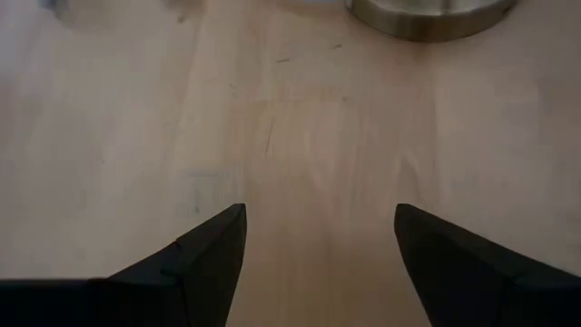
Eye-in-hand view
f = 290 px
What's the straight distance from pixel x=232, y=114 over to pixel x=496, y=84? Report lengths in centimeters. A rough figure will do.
13
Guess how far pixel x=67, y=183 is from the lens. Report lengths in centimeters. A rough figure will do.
16
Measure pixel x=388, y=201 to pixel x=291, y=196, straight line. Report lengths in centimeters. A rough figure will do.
4
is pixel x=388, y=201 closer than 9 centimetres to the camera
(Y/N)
N.
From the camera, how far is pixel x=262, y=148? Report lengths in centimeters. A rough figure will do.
15
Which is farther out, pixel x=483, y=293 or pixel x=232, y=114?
pixel x=232, y=114
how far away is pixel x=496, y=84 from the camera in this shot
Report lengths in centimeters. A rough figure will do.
13
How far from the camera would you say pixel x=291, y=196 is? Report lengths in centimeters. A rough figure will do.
14
